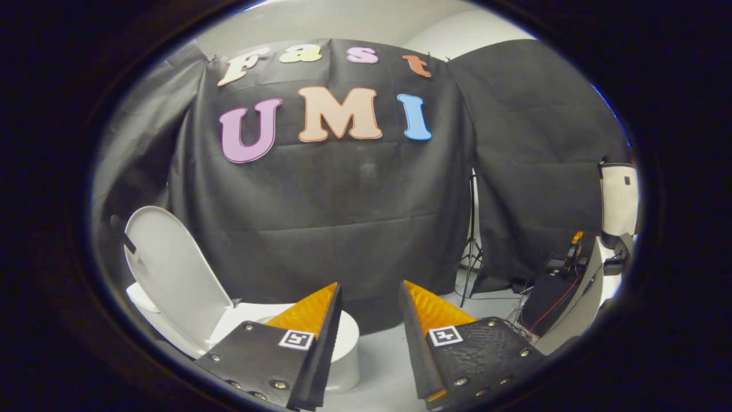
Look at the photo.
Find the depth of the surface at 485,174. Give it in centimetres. 92.9 cm.
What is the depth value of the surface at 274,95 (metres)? 0.606 m.
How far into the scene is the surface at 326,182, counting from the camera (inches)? 28.2 in.
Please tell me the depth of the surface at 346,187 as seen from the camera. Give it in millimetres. 737 mm.
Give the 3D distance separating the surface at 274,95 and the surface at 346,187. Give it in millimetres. 623 mm.
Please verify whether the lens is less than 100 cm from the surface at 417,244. Yes.
